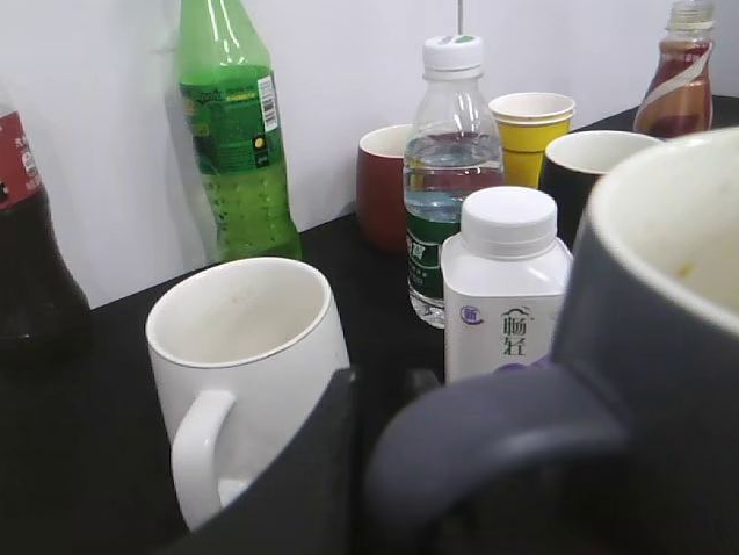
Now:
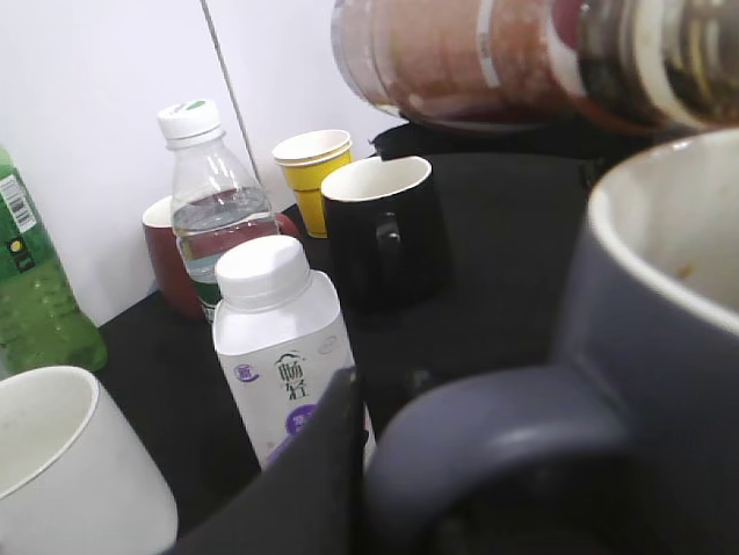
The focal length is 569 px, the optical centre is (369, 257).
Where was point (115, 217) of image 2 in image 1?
[330, 137]
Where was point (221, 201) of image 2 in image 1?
[457, 141]
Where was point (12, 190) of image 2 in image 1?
[267, 91]
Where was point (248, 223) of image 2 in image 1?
[478, 170]
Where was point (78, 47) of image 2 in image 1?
out of view
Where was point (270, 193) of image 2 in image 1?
hidden
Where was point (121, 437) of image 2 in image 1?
[338, 339]
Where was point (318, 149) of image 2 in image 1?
[540, 111]
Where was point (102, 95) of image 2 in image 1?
[349, 16]
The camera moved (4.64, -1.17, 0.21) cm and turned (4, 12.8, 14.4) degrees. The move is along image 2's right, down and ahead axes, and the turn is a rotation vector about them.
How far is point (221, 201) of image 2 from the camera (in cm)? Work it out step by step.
In image 1: (457, 141)
Lens distortion: small
With the camera's turn undone = (457, 141) rotated by (-4, -12.8, -14.4) degrees = (304, 180)
Shift in x = 304 - 221 = 83 px
Pixels from centre = 304 - 369 = -65 px
Depth = (focal length * move right - pixels from centre * move ahead) / shift = (569 * 4.64 - (-65) * 0.21) / 83 = (2640.16 - (-13.65)) / 83 = 2653.81 / 83 = 32.0 cm
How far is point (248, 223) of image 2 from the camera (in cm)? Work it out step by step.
In image 1: (478, 170)
Lens distortion: small
With the camera's turn undone = (478, 170) rotated by (-4, -12.8, -14.4) degrees = (331, 203)
Shift in x = 331 - 248 = 83 px
Pixels from centre = 331 - 369 = -38 px
Depth = (focal length * move right - pixels from centre * move ahead) / shift = (569 * 4.64 - (-38) * 0.21) / 83 = (2640.16 - (-7.98)) / 83 = 2648.14 / 83 = 31.9 cm
